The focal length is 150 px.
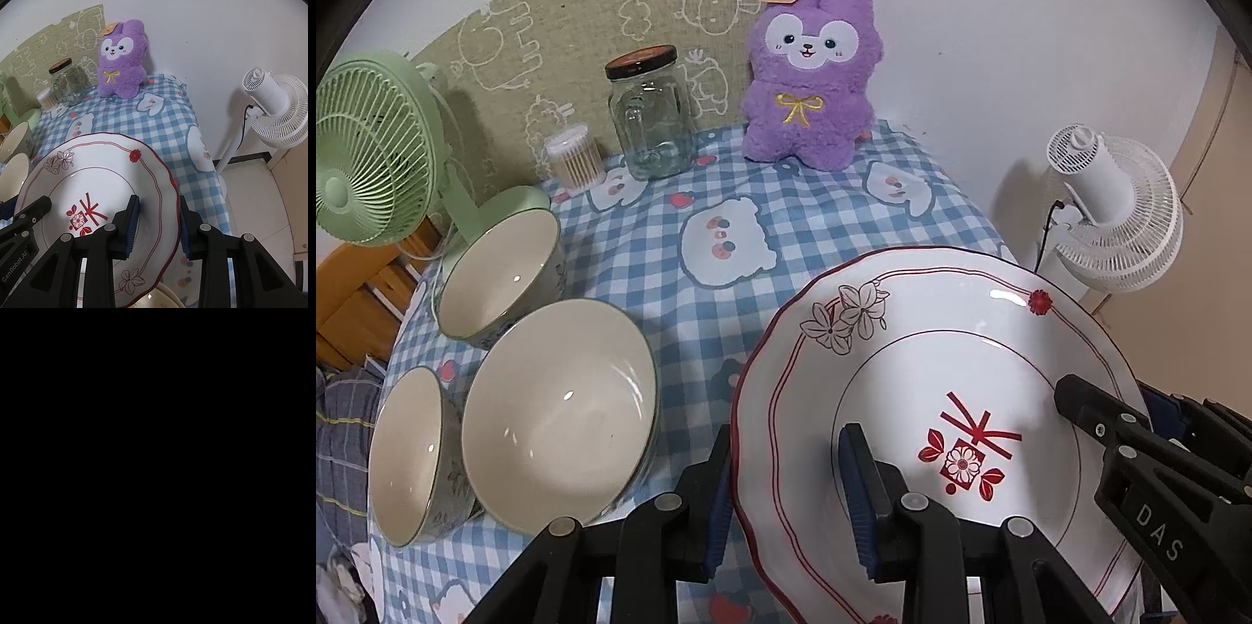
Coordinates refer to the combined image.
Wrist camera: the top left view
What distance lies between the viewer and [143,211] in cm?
11.5

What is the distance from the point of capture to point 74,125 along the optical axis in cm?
31.5

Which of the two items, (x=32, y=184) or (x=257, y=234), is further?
(x=257, y=234)

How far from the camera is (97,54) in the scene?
0.344 meters

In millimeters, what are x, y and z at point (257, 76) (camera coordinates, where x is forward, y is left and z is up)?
(296, -293, 229)

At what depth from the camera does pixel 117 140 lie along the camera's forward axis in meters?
0.151

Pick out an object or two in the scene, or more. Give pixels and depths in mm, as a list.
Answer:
- white standing fan (276, 106): 314 mm
- white plate (101, 179): 144 mm

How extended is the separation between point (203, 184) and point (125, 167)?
0.410 feet

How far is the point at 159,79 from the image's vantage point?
40.3cm

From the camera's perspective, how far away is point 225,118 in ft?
2.058

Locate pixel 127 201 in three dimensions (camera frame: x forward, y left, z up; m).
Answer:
(0.129, 0.024, -0.044)

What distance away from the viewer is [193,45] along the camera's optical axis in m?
0.353

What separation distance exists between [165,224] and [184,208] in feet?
0.057

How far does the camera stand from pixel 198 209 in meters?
0.186

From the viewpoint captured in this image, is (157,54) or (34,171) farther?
(157,54)

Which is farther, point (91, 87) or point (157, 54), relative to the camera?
point (91, 87)

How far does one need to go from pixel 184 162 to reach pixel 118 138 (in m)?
0.124

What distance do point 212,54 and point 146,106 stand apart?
31.6 cm
